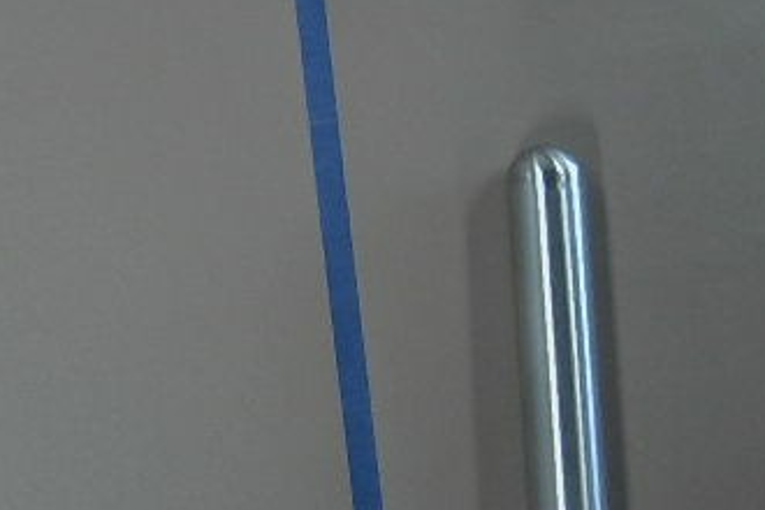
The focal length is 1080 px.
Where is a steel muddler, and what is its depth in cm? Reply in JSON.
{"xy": [564, 416], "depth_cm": 35.1}
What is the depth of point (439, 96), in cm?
36.0
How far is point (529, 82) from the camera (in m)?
0.360
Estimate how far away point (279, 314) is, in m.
0.360
